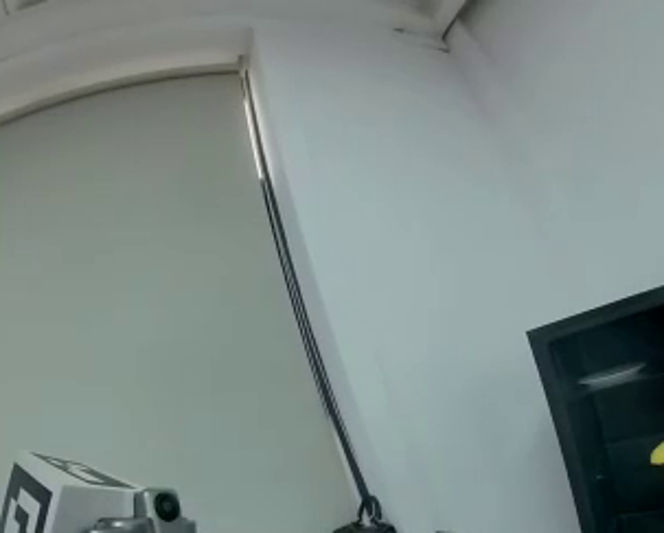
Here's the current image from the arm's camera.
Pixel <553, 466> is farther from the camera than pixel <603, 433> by 221 mm.
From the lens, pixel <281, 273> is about 1251 mm away.
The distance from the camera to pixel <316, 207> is 1117 mm.
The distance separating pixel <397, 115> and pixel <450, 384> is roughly 1119 mm.
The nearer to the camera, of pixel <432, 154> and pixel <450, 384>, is pixel <450, 384>.
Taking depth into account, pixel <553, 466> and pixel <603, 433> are 343 mm apart.
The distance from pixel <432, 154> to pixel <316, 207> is 576 mm.
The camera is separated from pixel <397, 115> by 1415 mm.
